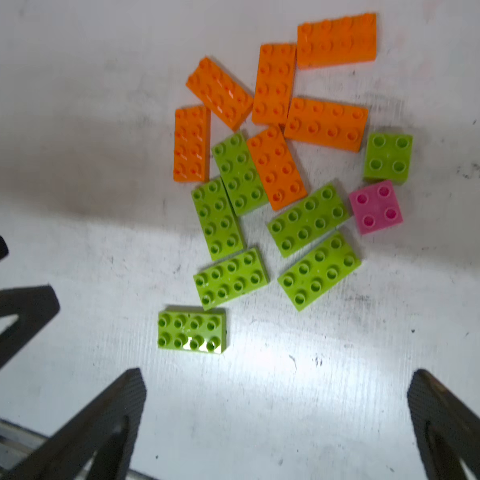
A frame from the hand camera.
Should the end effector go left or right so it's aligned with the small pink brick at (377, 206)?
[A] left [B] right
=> B
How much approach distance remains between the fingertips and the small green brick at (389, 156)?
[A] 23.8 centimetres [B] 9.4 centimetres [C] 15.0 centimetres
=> C
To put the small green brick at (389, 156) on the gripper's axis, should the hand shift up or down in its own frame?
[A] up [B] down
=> A
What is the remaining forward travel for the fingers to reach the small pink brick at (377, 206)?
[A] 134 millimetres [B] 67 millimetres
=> A
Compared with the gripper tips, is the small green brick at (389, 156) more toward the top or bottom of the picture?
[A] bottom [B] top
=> B
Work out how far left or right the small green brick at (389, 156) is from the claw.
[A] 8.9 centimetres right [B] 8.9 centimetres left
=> A
